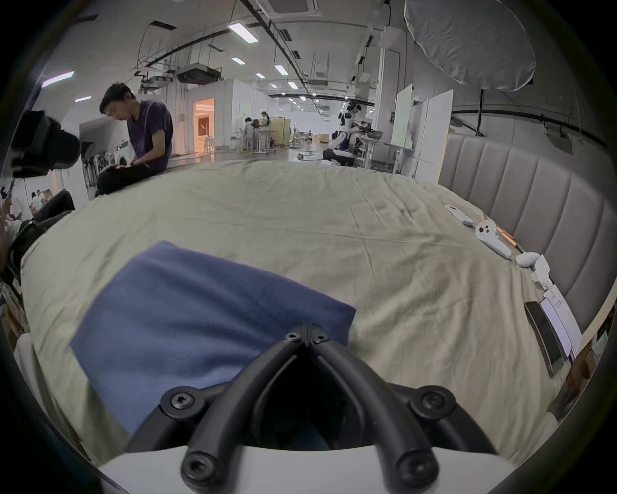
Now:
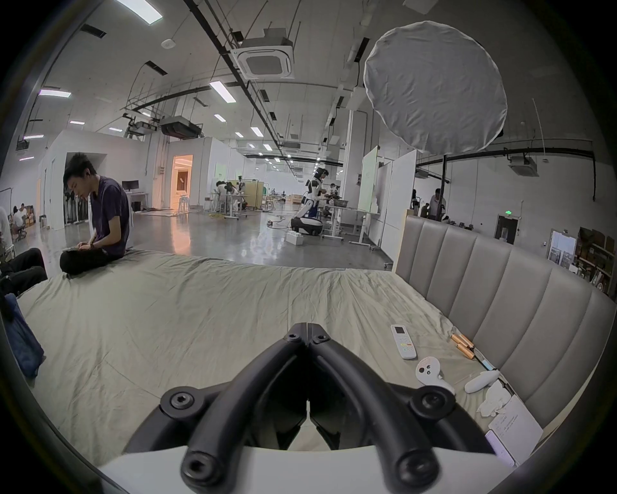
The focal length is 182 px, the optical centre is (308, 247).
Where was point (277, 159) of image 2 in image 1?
[302, 98]
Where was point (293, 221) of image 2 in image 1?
[325, 152]
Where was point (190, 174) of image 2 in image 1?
[212, 118]
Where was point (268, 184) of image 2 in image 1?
[294, 123]
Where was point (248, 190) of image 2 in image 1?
[275, 126]
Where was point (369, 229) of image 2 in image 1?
[402, 166]
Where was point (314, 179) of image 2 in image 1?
[347, 112]
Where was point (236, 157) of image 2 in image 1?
[259, 97]
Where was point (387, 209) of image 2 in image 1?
[422, 145]
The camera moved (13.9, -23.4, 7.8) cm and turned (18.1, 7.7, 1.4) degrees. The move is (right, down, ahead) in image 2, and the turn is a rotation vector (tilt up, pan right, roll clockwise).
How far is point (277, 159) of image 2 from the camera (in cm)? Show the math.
Match in image 1: (302, 98)
Lens distortion: too large to triangulate
Estimated depth ≈ 656.0 cm
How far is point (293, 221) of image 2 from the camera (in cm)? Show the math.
Match in image 1: (325, 152)
Lens distortion: too large to triangulate
Estimated depth ≈ 399.2 cm
